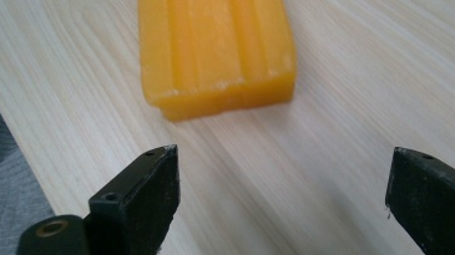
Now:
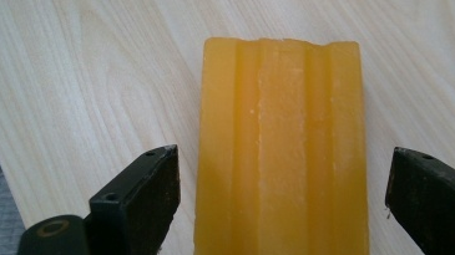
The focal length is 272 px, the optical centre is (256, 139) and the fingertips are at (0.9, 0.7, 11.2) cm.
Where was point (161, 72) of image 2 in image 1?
out of view
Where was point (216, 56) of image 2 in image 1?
out of view
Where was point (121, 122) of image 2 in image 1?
[85, 33]
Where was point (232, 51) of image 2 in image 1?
out of view
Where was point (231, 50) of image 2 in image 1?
out of view
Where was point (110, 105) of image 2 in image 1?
[74, 23]
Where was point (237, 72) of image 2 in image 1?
out of view
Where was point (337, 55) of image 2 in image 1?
out of view
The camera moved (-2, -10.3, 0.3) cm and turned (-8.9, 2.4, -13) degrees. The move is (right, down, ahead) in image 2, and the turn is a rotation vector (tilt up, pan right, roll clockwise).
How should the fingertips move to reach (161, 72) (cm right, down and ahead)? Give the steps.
Same point in image 1: out of view, so can't triangulate
Depth by eye ≈ 14.8 cm
Right of the camera = (x - centre x) * depth / focal length = (161 - 256) * 14.8 / 272 = -5.2 cm
Down from the camera = (y - centre y) * depth / focal length = (72 - 139) * 14.8 / 272 = -3.6 cm
Offset = (right, down, depth) - fingertips = (-5.2, -3.6, 14.8) - (0.9, 0.7, 11.2) = (-6.1, -4.3, 3.6) cm
Between the fingers? no
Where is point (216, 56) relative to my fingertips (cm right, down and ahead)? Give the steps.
Same point in image 1: out of view, so can't triangulate
Depth by eye ≈ 12.1 cm
Right of the camera = (x - centre x) * depth / focal length = (216 - 256) * 12.1 / 272 = -1.8 cm
Down from the camera = (y - centre y) * depth / focal length = (56 - 139) * 12.1 / 272 = -3.7 cm
Offset = (right, down, depth) - fingertips = (-1.8, -3.7, 12.1) - (0.9, 0.7, 11.2) = (-2.7, -4.4, 0.9) cm
Between the fingers? no
